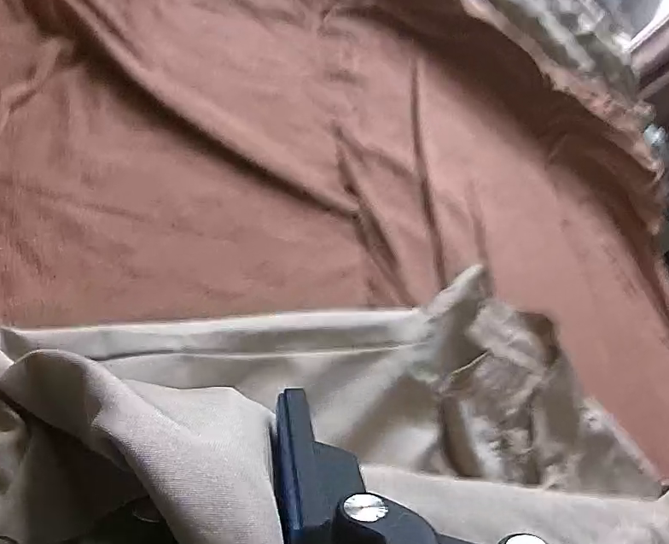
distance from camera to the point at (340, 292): 303 mm.
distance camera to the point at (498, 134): 621 mm.
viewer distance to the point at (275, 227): 297 mm.
